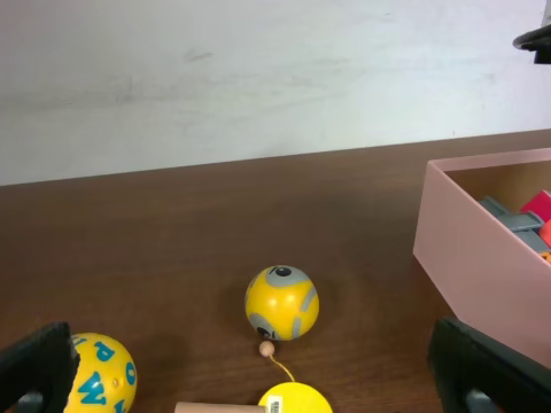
Would the multicoloured cube seen at column 546, row 204 remain out ahead of the end effector after it moves 10 cm forward? Yes or no? Yes.
What's the left-right separation from the fingertips to the multicoloured cube seen at column 546, row 204? No need to be exact. 23 cm right, more or less.
